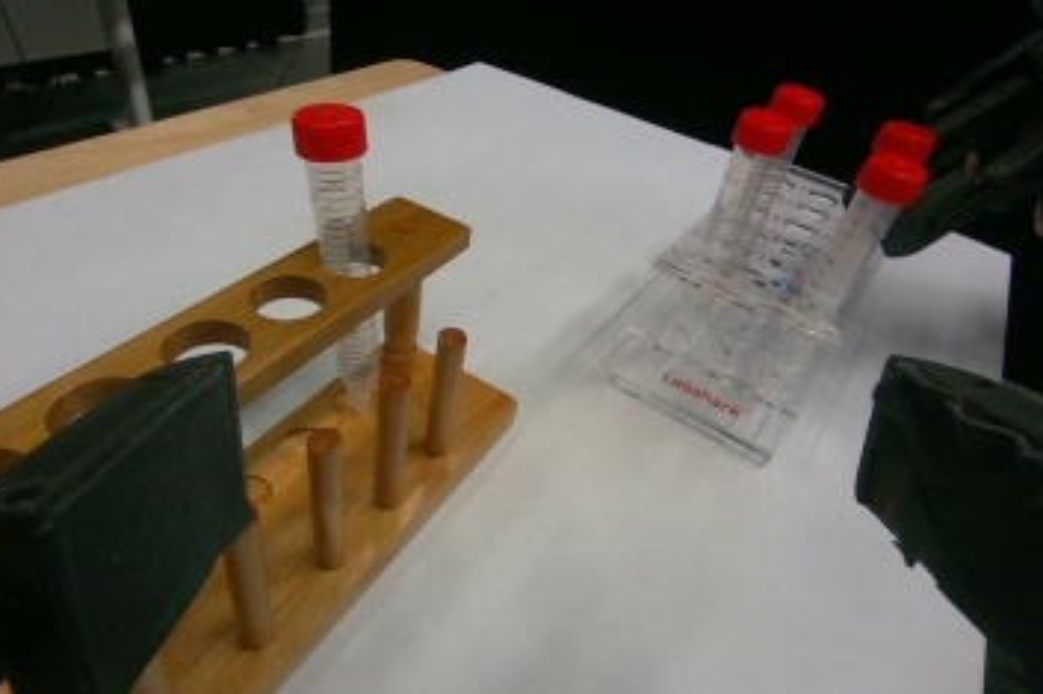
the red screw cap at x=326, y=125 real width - 0.8 in
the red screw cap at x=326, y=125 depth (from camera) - 7.0 in
